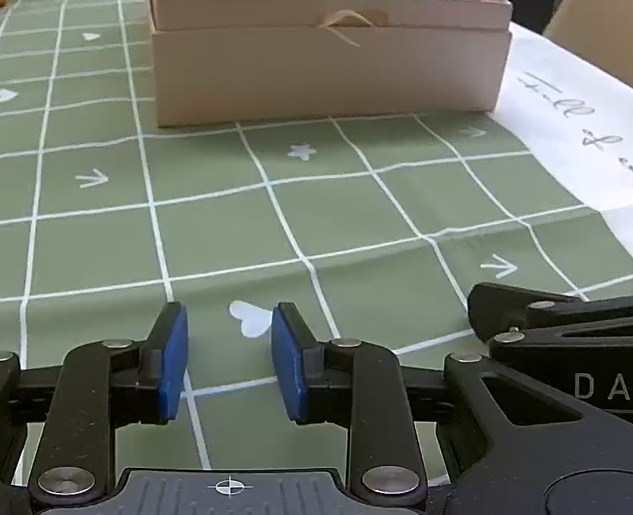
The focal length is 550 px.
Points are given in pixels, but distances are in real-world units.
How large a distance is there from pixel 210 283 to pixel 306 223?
0.05 meters

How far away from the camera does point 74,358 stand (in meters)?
0.09

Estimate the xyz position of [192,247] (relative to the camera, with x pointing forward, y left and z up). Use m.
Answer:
(0.198, 0.045, 0.003)

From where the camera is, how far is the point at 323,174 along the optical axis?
0.24 metres

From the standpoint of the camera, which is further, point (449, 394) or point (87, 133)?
point (87, 133)

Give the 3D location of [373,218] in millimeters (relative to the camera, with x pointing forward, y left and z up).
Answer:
(221, -23, 15)

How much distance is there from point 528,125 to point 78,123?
0.828ft

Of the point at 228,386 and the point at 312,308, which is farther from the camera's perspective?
the point at 312,308

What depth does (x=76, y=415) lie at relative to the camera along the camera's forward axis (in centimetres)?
7.4

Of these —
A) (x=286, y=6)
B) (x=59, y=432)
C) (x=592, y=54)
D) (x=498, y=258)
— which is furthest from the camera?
(x=592, y=54)

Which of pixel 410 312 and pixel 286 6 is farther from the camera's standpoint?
pixel 286 6

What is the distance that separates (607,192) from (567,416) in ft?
0.70

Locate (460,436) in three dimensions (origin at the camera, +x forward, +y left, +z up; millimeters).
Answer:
(86, -25, -30)

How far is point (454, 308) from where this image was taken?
0.613 feet

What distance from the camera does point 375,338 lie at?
17.4 centimetres

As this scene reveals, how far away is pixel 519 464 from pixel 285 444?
85 mm

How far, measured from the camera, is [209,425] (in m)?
0.14

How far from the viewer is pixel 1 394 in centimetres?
7.7

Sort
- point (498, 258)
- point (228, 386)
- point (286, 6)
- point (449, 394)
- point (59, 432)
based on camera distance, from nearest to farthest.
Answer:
1. point (59, 432)
2. point (449, 394)
3. point (228, 386)
4. point (498, 258)
5. point (286, 6)

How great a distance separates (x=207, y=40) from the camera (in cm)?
23.3

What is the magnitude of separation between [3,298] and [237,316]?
0.08m

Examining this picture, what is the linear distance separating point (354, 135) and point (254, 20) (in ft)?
0.25

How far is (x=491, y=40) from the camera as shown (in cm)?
27.7
